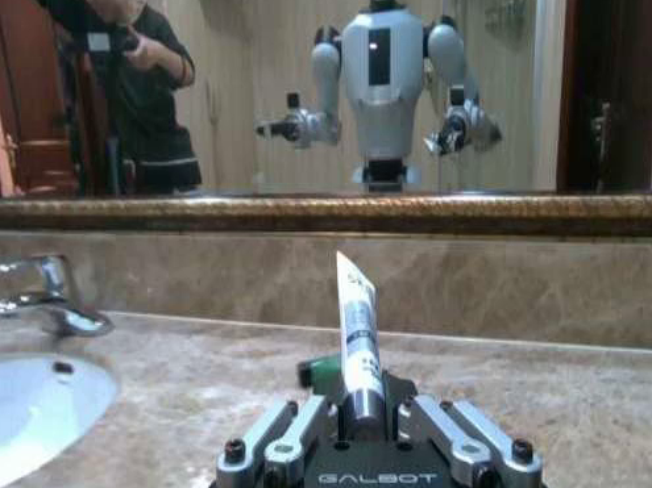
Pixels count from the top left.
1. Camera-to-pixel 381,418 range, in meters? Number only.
0.176
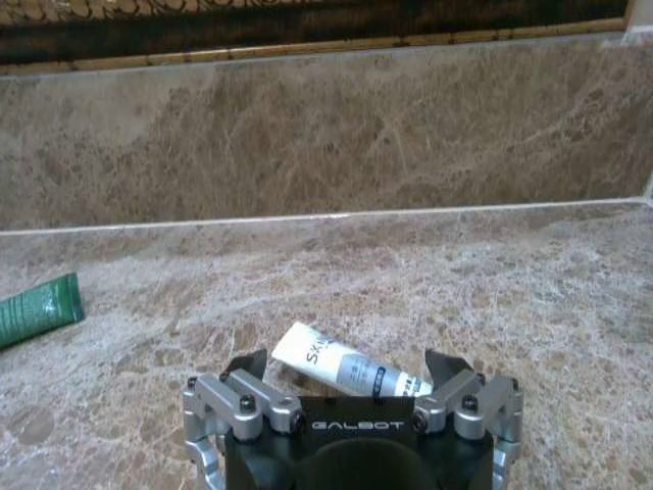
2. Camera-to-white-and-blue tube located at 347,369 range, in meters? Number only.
0.210
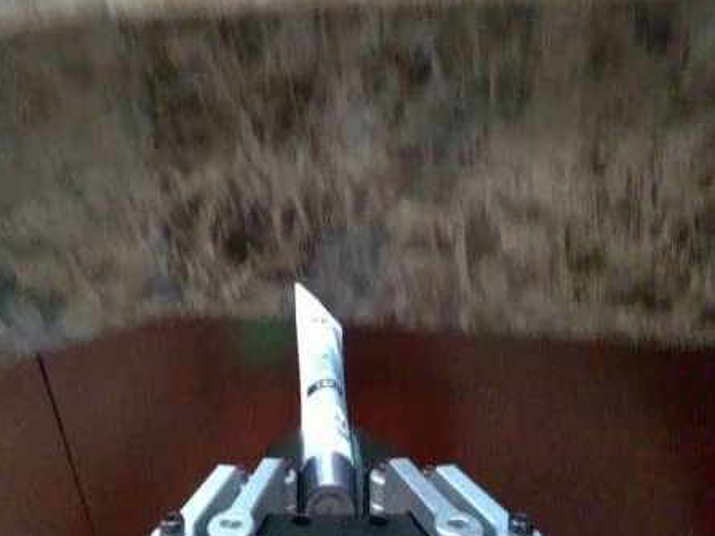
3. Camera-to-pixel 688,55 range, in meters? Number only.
0.288
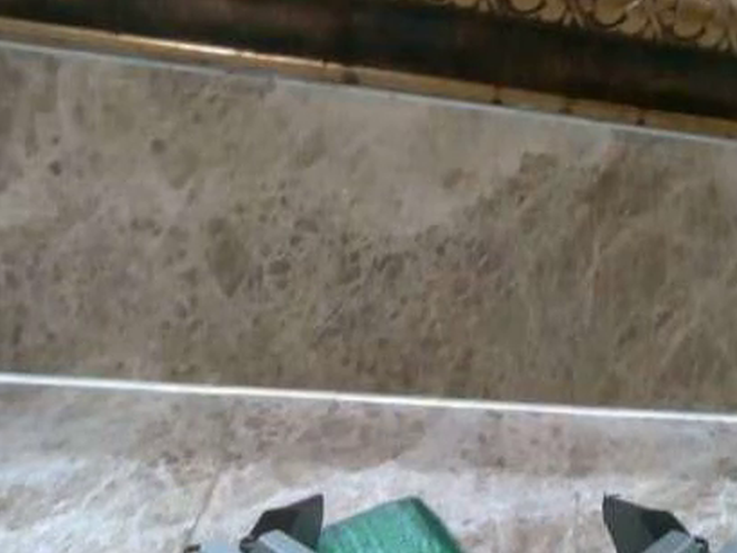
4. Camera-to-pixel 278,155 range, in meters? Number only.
0.287
